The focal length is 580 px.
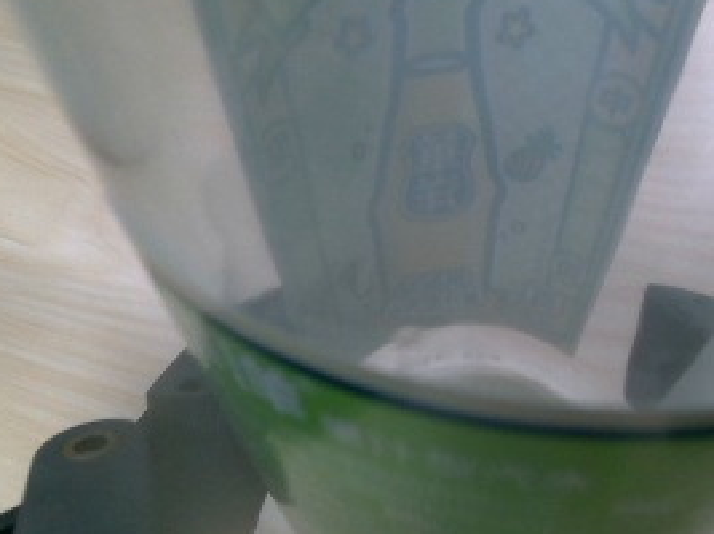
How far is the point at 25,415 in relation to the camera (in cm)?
15.6

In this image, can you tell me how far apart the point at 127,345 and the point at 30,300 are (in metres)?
0.038

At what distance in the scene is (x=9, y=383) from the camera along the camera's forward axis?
163mm

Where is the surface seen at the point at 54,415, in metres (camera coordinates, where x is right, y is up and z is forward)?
(-0.076, -0.038, 0.154)

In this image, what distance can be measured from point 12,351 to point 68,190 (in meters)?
0.061

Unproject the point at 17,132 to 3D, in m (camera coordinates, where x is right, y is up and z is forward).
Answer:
(-0.124, 0.049, 0.230)

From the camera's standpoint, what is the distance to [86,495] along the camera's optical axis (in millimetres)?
60

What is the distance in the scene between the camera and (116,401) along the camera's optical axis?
0.154 m

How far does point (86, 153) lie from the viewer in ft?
0.705

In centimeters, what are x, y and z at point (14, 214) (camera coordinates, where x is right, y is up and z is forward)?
(-11.0, 1.7, 20.2)

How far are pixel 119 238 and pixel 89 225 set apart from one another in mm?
13

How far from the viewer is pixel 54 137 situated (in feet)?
0.738

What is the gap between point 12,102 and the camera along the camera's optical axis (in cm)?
24.3

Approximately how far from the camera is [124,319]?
0.169 m

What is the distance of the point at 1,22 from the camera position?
28.4 centimetres
